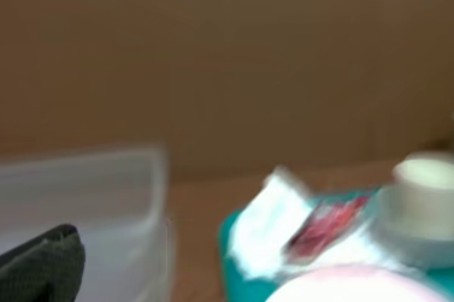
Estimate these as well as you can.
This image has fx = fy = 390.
Tell me how much farther the gripper must advance to line up with the teal tray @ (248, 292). Measure in centimeters. Round it. Spell it out.
Answer:
Nineteen centimetres.
In the tool frame, where vertically is the teal tray compared with the gripper's line of pointing, in centimeters? Round it. Spell it out.
Answer:
Down by twenty-five centimetres.
Does the end effector have to travel left to line up with the teal tray?
Answer:
Yes.
